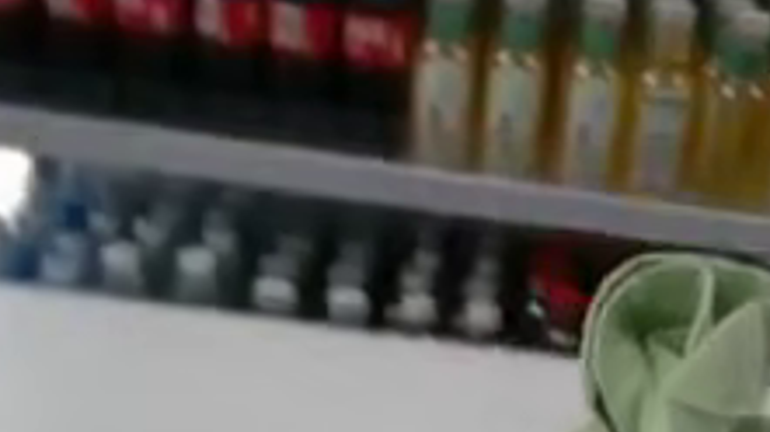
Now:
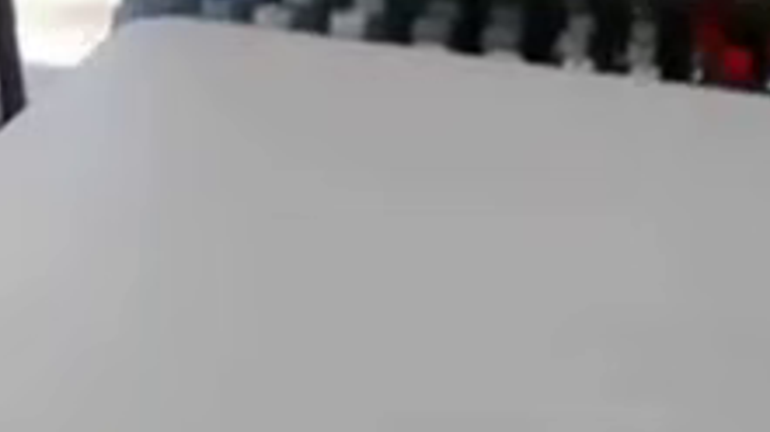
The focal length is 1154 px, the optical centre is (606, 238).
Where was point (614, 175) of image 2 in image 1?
out of view
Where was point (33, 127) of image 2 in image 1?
out of view
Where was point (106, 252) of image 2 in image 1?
out of view
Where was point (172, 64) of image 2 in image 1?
out of view
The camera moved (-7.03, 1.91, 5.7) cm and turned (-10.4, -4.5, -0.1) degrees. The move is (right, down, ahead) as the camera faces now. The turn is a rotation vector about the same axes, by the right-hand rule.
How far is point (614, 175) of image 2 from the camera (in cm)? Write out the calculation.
Same point in image 1: out of view, so can't triangulate
Depth by eye ~ 48.7 cm
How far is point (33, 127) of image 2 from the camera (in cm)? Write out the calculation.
Same point in image 1: out of view, so can't triangulate
Depth by eye ~ 46.0 cm
